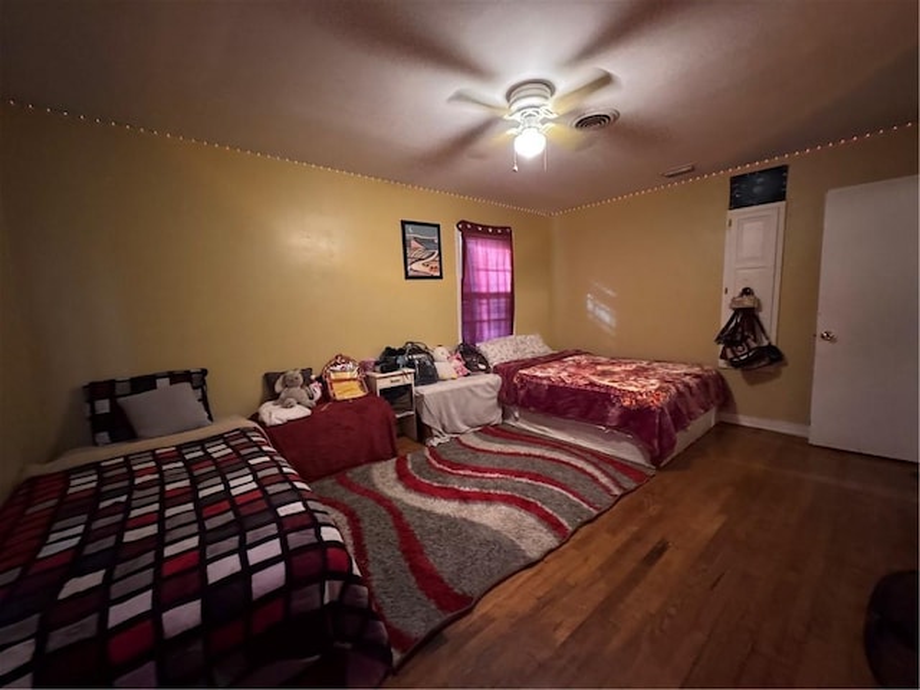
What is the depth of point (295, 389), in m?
2.61
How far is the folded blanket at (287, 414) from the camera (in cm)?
243.4
